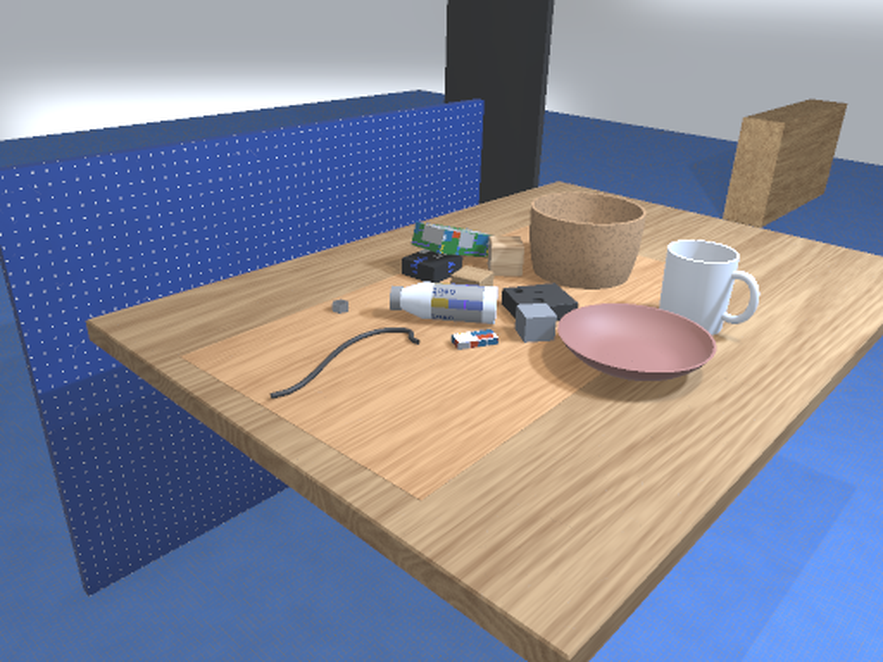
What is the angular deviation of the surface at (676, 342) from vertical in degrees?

About 55 deg.

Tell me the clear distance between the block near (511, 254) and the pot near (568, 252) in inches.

About 0.5 inches.

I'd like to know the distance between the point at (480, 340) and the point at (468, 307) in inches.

About 2.1 inches.

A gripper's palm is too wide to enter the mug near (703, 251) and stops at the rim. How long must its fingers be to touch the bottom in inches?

About 3.6 inches.

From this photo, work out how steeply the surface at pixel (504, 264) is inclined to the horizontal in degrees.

About 90 deg.

